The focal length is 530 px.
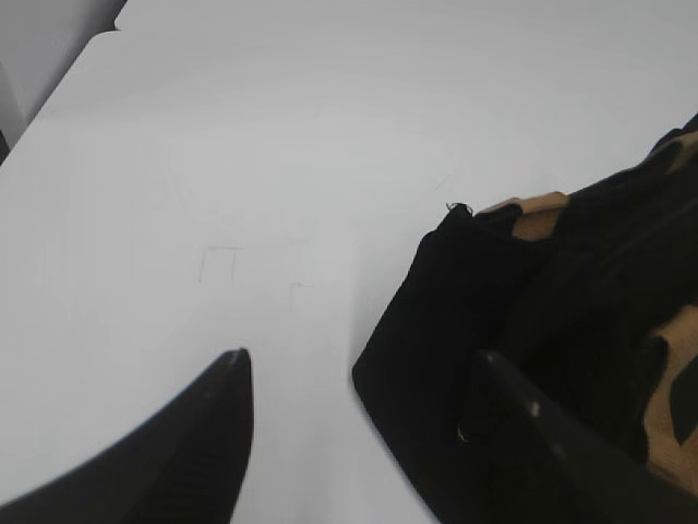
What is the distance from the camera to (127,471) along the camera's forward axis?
7.4 cm

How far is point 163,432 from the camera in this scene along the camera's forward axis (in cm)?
8.4

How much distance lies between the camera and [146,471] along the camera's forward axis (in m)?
0.074

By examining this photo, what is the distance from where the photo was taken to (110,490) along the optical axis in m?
0.070
